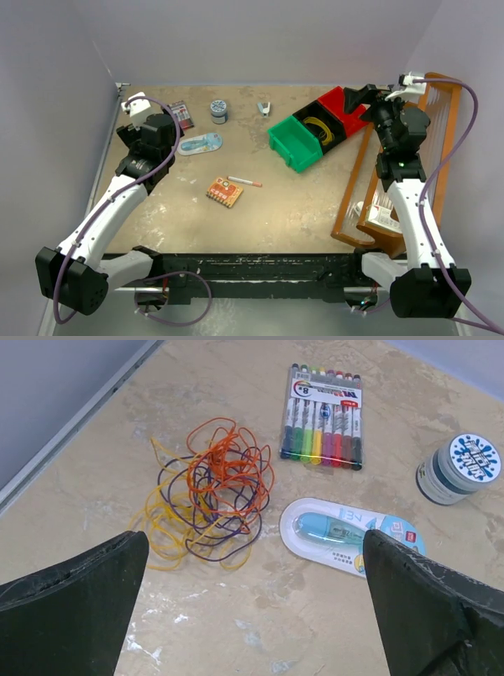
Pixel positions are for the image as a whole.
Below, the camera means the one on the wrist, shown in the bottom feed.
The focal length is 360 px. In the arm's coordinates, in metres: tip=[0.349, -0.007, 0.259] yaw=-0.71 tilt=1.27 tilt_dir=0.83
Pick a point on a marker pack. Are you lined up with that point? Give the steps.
Marker pack: at (323, 415)
Where the gripper would land if lowered straight down: (233, 603)
Gap right in the image ≈ 0.099 m
Gap up in the image ≈ 0.222 m
Image right, in the arm's axes = (cos(yaw), sin(yaw)) = (cos(-0.71), sin(-0.71)) = (0.758, -0.652)
Image up, in the arm's axes = (-sin(yaw), cos(yaw)) = (0.652, 0.758)
Move = gap right · image right + gap up · image up = 0.099 · (0.758, -0.652) + 0.222 · (0.652, 0.758) = (0.220, 0.104) m
Goal = tip + move = (0.349, -0.007) + (0.220, 0.104) = (0.569, 0.097) m
Distance to move = √(0.220² + 0.104²) = 0.243 m
Lined up (within 0.02 m)? 0.243 ≥ 0.02, so no
